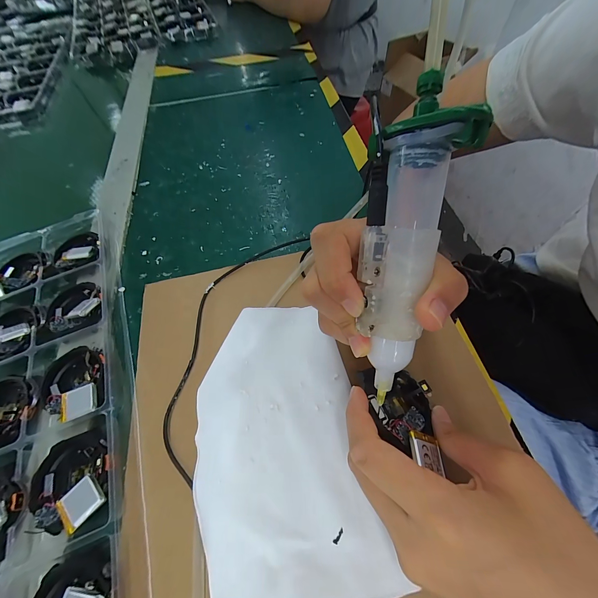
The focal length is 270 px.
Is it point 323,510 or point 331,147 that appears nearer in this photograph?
point 323,510

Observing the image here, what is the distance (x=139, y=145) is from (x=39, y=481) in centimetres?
39.5

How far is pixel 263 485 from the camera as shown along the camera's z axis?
0.172 meters

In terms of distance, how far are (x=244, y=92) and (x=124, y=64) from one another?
30.1 centimetres

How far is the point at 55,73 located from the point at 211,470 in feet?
2.485

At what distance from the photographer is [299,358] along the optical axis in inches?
8.25

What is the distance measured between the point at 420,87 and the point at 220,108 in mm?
413

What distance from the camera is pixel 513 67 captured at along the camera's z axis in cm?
20.7

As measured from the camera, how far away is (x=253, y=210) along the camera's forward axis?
12.06 inches

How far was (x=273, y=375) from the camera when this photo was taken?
205 mm

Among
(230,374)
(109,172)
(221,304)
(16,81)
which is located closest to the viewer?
(230,374)

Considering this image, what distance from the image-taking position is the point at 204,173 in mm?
347

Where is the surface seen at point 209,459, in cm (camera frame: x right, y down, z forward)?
(-5.9, 10.5, 17.8)

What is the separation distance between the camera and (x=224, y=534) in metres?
0.158

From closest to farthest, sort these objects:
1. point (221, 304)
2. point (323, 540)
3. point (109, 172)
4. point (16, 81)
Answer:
point (323, 540), point (221, 304), point (109, 172), point (16, 81)

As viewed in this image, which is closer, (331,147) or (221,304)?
(221,304)

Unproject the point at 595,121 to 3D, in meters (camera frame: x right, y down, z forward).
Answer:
(0.209, -0.125, 0.190)

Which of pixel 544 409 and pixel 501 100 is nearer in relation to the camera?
pixel 501 100

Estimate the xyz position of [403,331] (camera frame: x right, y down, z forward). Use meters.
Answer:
(0.051, 0.016, 0.133)

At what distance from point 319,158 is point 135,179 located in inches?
9.37

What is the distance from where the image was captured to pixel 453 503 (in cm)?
11.1

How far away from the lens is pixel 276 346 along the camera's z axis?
215 millimetres

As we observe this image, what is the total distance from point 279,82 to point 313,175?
22.2cm
